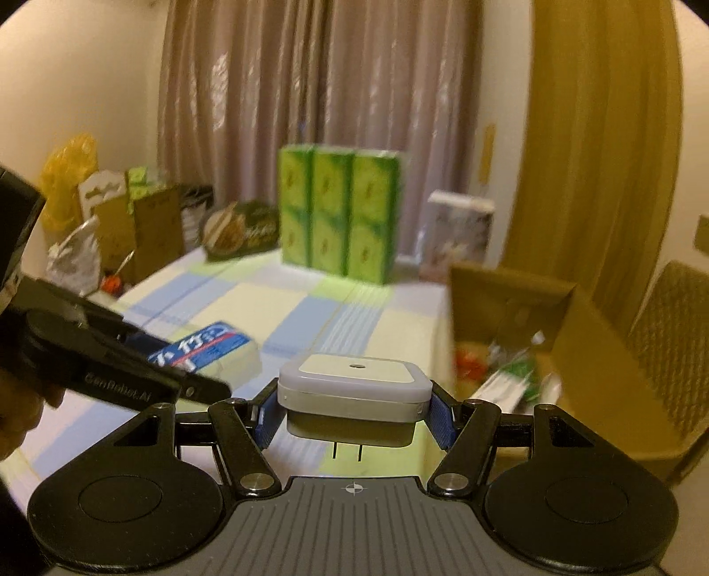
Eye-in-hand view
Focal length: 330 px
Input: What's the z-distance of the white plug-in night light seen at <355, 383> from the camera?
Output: 11 centimeters
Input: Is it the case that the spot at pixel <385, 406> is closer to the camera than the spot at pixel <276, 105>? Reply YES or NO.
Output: YES
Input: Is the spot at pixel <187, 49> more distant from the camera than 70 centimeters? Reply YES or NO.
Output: YES
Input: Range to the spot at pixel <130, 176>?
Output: 126 centimeters
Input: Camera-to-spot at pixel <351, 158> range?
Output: 57 centimeters
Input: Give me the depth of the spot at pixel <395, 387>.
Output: 11 centimeters
